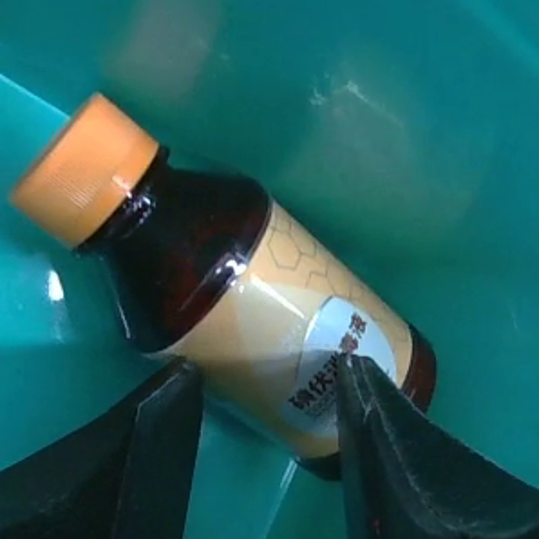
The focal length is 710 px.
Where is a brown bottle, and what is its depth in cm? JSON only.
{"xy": [241, 290], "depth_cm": 13.5}
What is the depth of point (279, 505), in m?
0.196
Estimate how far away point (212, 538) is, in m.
0.187
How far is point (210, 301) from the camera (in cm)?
13.4
